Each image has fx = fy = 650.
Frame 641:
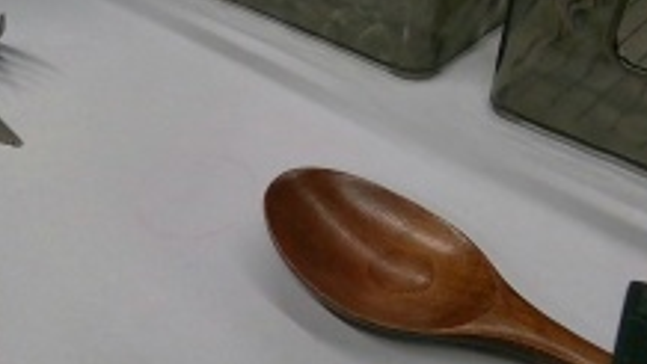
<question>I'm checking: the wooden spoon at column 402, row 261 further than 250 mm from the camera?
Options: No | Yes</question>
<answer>No</answer>
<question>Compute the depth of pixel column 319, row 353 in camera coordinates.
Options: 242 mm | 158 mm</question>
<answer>158 mm</answer>
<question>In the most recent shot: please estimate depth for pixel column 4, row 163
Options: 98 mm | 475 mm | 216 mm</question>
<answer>216 mm</answer>
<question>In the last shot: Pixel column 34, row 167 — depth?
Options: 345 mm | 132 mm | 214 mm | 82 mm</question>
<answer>214 mm</answer>
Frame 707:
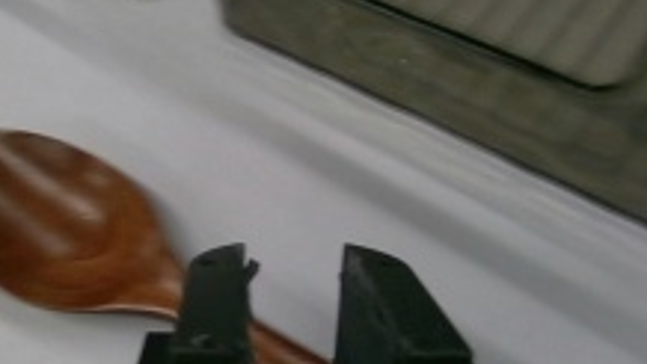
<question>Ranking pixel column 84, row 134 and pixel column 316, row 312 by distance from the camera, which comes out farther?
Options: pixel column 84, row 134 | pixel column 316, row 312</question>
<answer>pixel column 84, row 134</answer>
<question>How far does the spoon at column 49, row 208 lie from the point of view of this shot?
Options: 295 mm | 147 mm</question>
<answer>147 mm</answer>
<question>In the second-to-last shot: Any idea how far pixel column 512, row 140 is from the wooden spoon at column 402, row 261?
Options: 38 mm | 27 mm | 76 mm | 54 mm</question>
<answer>76 mm</answer>
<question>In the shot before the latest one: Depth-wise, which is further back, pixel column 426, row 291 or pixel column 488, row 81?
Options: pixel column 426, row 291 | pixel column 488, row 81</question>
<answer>pixel column 488, row 81</answer>
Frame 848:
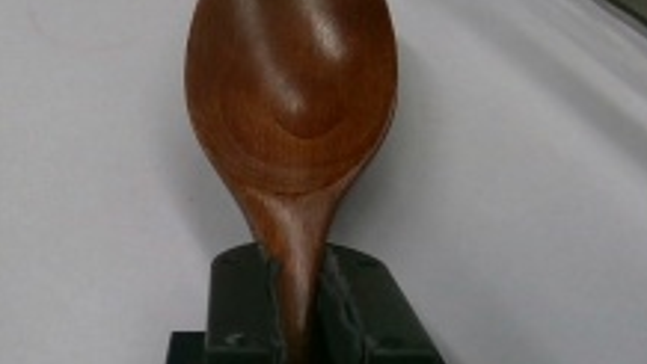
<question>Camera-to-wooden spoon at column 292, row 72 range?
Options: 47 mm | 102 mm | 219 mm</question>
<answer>102 mm</answer>
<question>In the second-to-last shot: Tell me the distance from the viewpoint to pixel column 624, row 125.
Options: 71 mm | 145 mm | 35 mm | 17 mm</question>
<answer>145 mm</answer>
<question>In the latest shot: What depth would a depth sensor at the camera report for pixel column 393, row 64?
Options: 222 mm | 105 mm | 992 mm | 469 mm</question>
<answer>105 mm</answer>
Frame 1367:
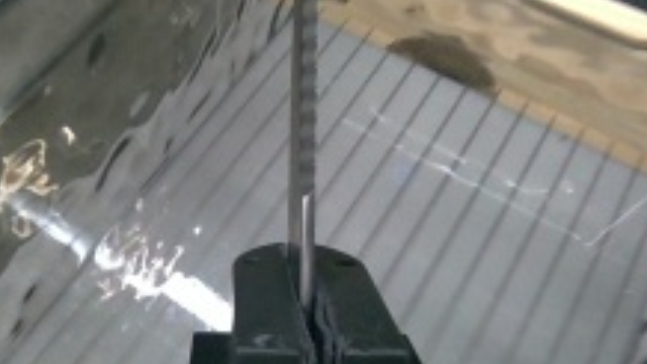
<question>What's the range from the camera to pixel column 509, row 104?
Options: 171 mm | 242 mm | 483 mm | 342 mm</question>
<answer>242 mm</answer>
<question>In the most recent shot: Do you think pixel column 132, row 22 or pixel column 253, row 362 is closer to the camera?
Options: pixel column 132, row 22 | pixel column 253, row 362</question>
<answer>pixel column 253, row 362</answer>
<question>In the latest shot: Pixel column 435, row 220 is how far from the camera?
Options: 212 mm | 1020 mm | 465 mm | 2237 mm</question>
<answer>212 mm</answer>
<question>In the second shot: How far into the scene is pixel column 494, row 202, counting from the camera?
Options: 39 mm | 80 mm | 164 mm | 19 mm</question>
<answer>164 mm</answer>
